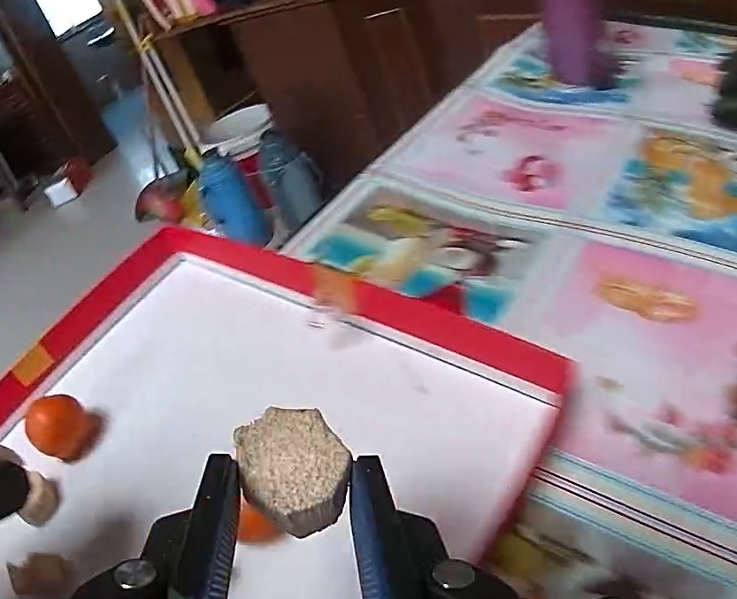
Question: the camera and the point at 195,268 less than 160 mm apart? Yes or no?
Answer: No.

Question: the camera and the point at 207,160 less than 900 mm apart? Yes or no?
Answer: No.

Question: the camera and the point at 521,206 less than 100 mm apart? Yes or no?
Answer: No.

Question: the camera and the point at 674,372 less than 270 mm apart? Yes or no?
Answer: Yes.

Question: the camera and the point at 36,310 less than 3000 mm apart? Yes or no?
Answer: Yes.

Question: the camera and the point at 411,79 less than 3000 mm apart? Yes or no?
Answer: Yes.

